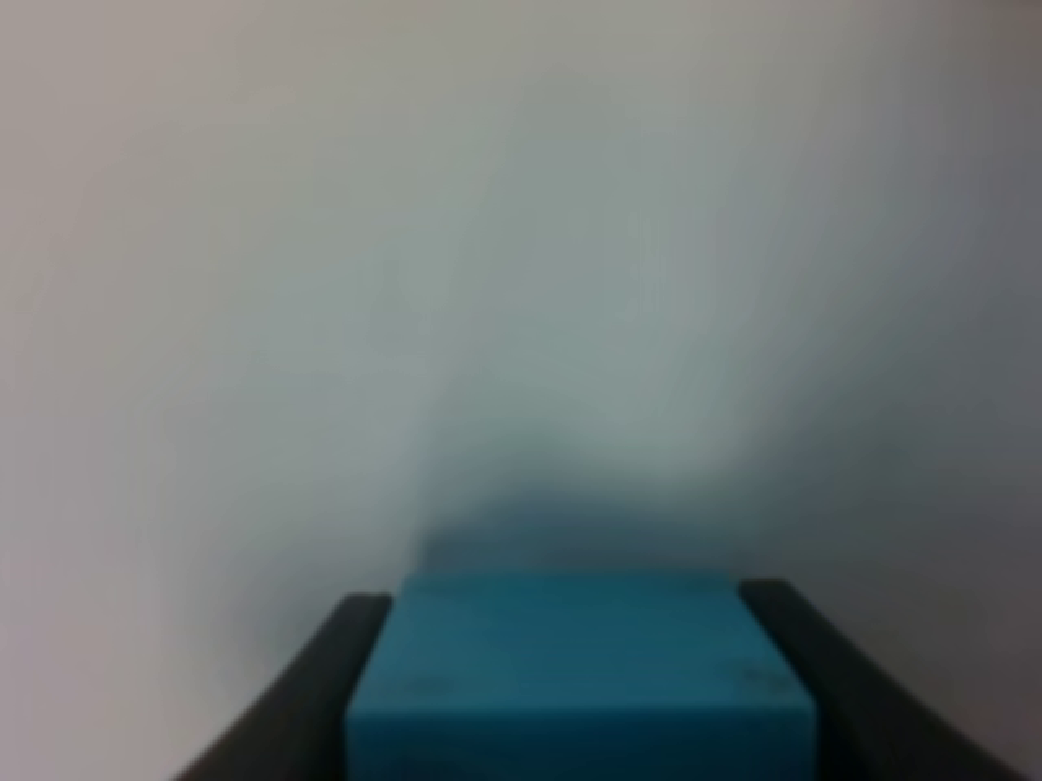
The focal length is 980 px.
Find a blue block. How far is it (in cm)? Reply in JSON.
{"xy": [500, 676], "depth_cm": 10.8}
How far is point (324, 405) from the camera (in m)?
0.142
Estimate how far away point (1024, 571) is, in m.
0.127
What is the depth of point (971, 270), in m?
0.124
